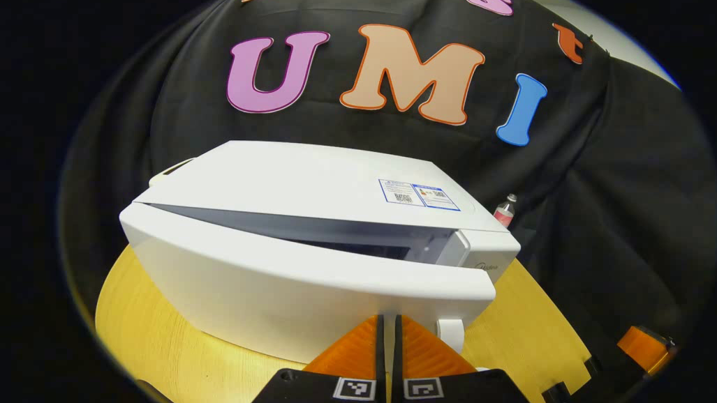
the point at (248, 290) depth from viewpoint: 122 mm
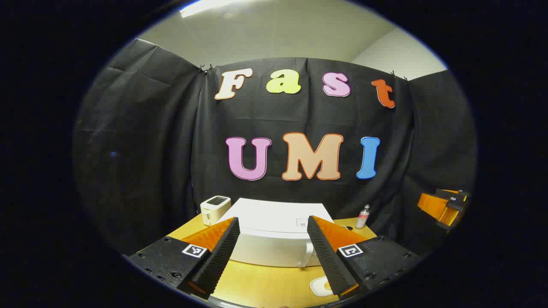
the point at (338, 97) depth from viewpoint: 724 mm
